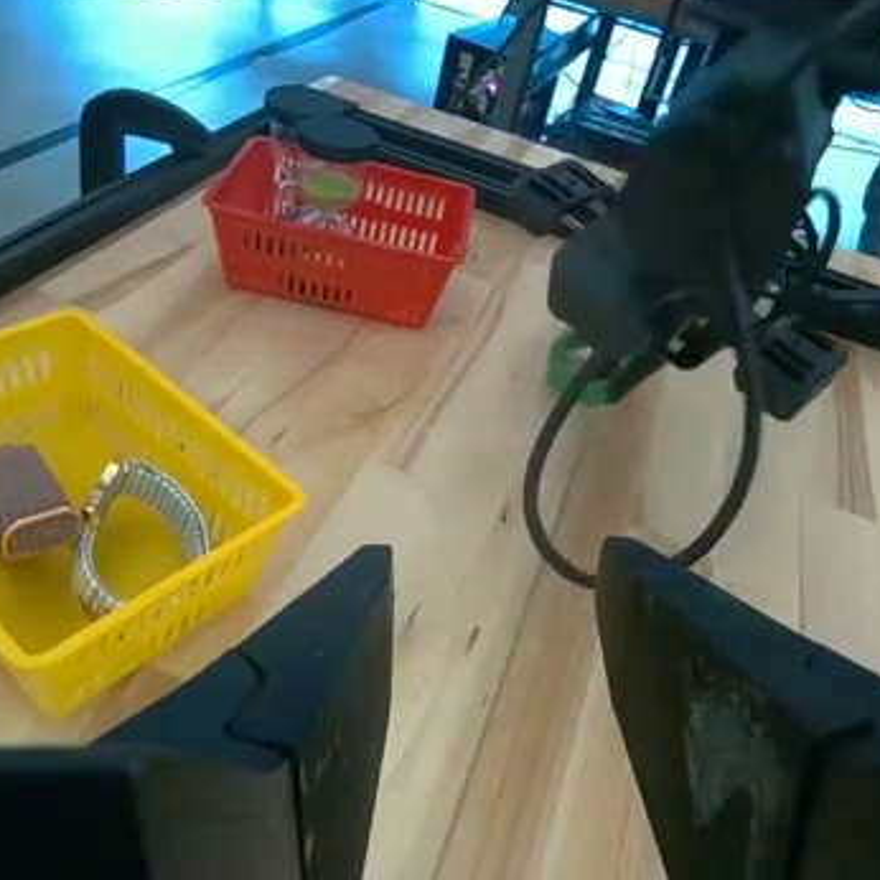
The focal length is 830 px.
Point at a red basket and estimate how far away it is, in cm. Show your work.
Location: (377, 270)
Edges: (203, 202), (461, 261)
Apparent size = √((461 − 203)² + (261 − 202)²) = 265 px
Real size ≈ 15.0 cm
Depth = focal length × real size / apparent size = 830 × 15.0 / 265 = 47.0 cm
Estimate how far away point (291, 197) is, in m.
0.530
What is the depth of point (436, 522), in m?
0.388
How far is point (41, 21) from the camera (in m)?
3.272
